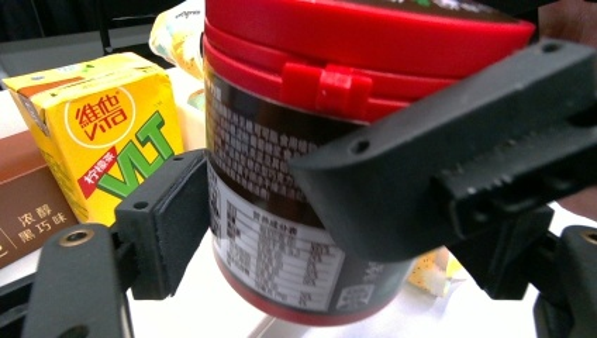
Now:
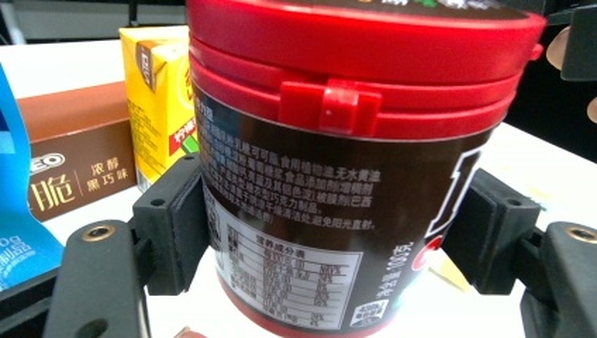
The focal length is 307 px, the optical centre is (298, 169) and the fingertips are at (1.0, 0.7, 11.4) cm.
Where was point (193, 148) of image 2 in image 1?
[114, 186]
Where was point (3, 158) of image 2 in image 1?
out of view
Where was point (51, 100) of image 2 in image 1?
out of view
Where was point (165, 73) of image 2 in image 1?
[48, 120]
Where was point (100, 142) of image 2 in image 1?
[26, 192]
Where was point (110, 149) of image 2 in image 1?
[38, 197]
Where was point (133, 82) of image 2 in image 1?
[34, 130]
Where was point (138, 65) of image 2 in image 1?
[29, 114]
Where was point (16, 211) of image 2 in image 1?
out of view
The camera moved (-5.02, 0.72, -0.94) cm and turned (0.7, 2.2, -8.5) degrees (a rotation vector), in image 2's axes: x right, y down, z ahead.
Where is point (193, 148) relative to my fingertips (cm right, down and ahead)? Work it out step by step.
In image 1: (114, 186)
Lens distortion: small
Without the rotation = (114, 186) rotated by (-0.7, -2.2, 8.5) degrees = (97, 161)
Shift in x = 97 − 193 = -96 px
Pixels from centre = 97 − 298 = -201 px
Depth = (focal length × move right − pixels from centre × move ahead) ÷ shift = (307 × (-5.02) − (-201) × (-0.94)) ÷ (-96) = (-1541.14 − 188.94) ÷ (-96) = -1730.08 ÷ (-96) = 18.0 cm
Right of the camera = (x − centre x) × depth ÷ focal length = (193 − 298) × 18.0 ÷ 307 = -6.2 cm
Down from the camera = (y − centre y) × depth ÷ focal length = (148 − 169) × 18.0 ÷ 307 = -1.2 cm
From the fingertips = (right, down, depth) − fingertips = (-6.2, -1.2, 18.0) − (1.0, 0.7, 11.4) = (-7.2, -1.9, 6.6) cm
Between the fingers? no
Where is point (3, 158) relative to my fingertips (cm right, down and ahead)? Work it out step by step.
In image 1: out of view, so can't triangulate
Depth ≈ 11.4 cm
Right of the camera = (x − centre x) × depth ÷ focal length = (3 − 298) × 11.4 ÷ 307 = -11.0 cm
Down from the camera = (y − centre y) × depth ÷ focal length = (158 − 169) × 11.4 ÷ 307 = -0.4 cm
From the fingertips = (right, down, depth) − fingertips = (-11.0, -0.4, 11.4) − (1.0, 0.7, 11.4) = (-12.0, -1.1, 0.0) cm
Between the fingers? no
